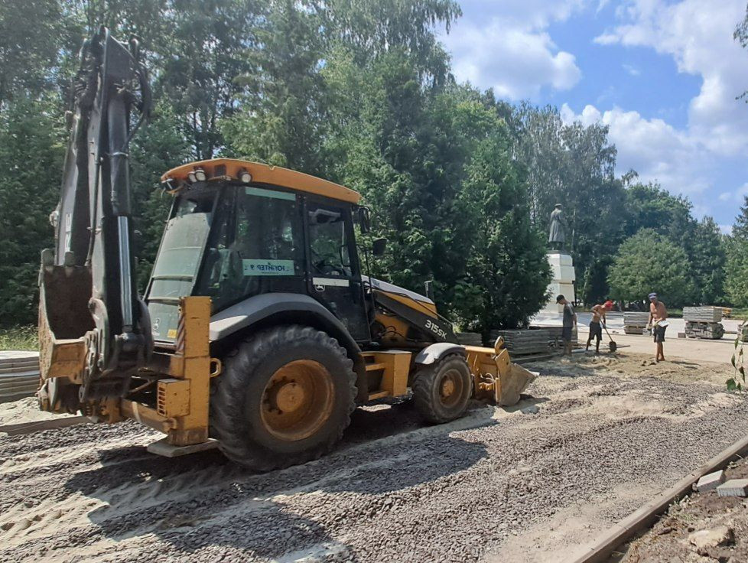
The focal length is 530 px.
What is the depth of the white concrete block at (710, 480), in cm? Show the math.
Edge pixels: (696, 487), (725, 477)
True size ≈ 25.5 cm
Apparent size = √((725 − 696)² + (487 − 477)²) = 31 px
Distance from the camera = focal length × true size / apparent size = 530 × 25.5 / 31 = 436.0 cm
